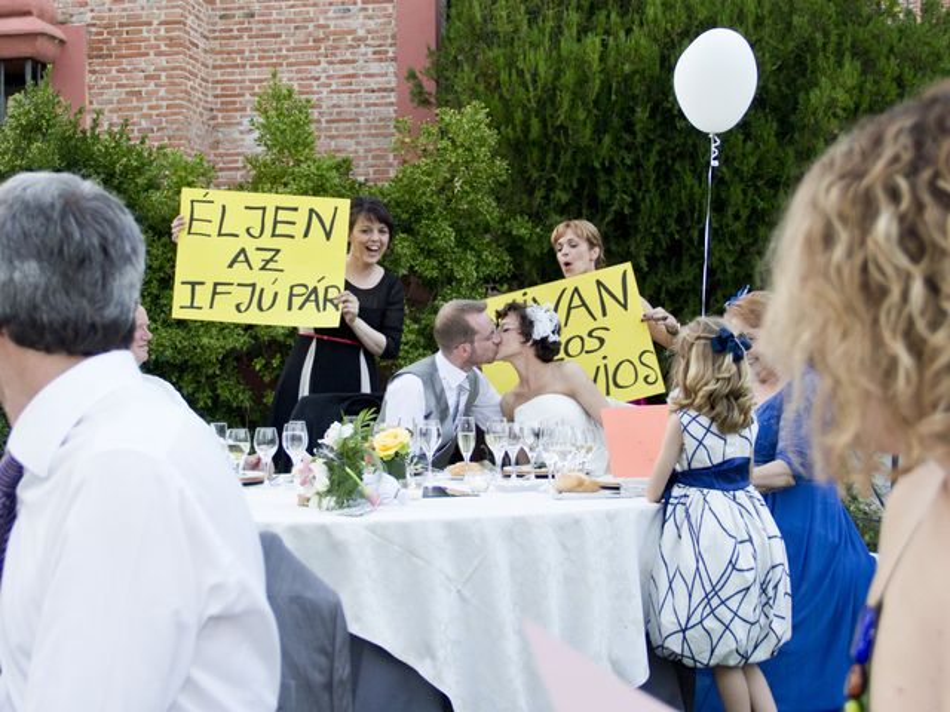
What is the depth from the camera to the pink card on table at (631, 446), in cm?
421.5
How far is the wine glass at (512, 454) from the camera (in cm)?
423.8
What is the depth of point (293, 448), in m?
4.096
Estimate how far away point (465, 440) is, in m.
4.328
